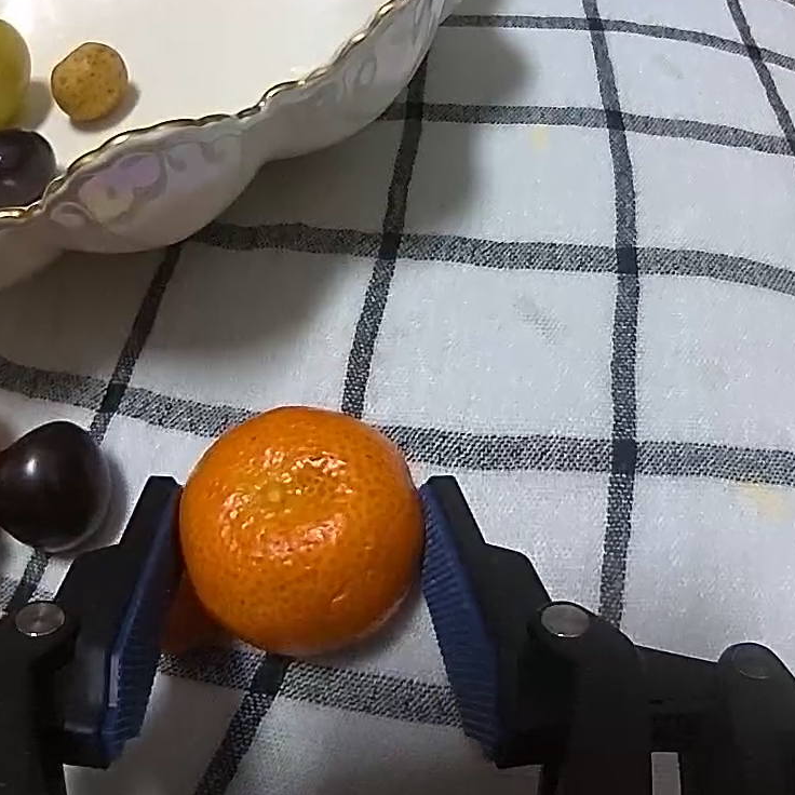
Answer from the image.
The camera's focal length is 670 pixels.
Seen from the camera, the mandarin @ (299, 517) lies at a depth of 99 mm.
The span of the mandarin @ (299, 517) from edge to edge is 39 mm.
By my estimate, the small tan fruit @ (89, 84) is 192 mm from the camera.
